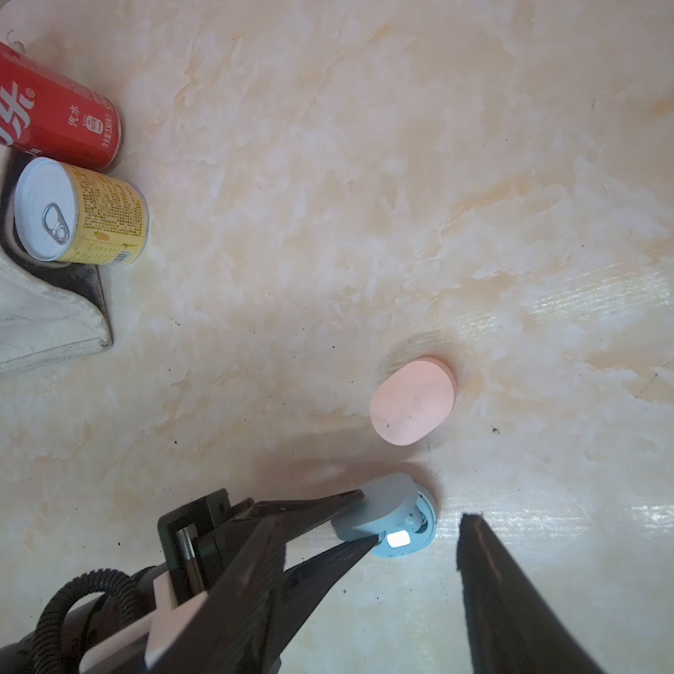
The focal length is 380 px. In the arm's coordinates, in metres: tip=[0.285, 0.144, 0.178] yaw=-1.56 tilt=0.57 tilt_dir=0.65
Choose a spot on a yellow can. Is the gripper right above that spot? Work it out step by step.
Yellow can: pixel (81, 216)
Spot straight below the gripper: (452, 412)
Error right in the picture ≈ -0.278 m
Error up in the picture ≈ 0.123 m
Picture right, in the arm's axes = (cos(yaw), sin(yaw)) = (cos(-1.56), sin(-1.56)) = (0.011, -1.000)
Picture up, in the arm's axes = (-sin(yaw), cos(yaw)) = (1.000, 0.011)
Move = error right × picture right + error up × picture up = -0.278 × (0.011, -1.000) + 0.123 × (1.000, 0.011) = (0.120, 0.279) m
Goal = tip + move = (0.285, 0.144) + (0.120, 0.279) = (0.405, 0.423) m
Distance to move = √(0.120² + 0.279²) = 0.304 m
Lined up (within 0.02 m)? 0.304 ≥ 0.02, so no
